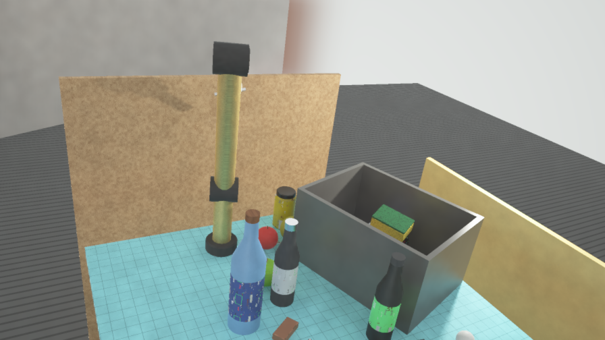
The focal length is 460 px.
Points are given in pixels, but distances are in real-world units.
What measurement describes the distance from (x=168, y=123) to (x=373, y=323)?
3.038ft

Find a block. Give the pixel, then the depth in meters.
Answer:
(285,329), 1.035 meters

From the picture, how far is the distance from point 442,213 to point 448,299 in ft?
0.76

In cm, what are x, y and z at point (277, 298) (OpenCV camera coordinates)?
(-6.0, 31.5, 111.4)

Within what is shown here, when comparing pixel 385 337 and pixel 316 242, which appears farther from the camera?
pixel 316 242

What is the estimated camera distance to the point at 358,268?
1.15 meters

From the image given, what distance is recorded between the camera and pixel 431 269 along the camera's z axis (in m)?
1.03

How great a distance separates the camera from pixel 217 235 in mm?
1259

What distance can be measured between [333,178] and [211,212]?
0.64 m

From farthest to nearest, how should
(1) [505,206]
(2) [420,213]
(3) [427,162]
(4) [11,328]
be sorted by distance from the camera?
(4) [11,328] > (3) [427,162] > (1) [505,206] > (2) [420,213]

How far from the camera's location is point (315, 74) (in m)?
1.71

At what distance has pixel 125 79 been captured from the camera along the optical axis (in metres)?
1.39

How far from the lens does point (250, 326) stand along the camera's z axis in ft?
3.36

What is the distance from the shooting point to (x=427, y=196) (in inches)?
50.78

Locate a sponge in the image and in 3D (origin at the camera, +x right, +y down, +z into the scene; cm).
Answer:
[392, 222], at (24.1, 14.2, 121.6)

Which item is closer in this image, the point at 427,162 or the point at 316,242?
the point at 316,242

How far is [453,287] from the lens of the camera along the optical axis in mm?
1245

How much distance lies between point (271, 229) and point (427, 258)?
48.0 cm

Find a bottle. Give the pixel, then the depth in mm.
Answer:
(387, 301), 995 mm

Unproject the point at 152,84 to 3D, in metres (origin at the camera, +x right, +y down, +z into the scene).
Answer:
(-0.472, -0.270, 1.438)
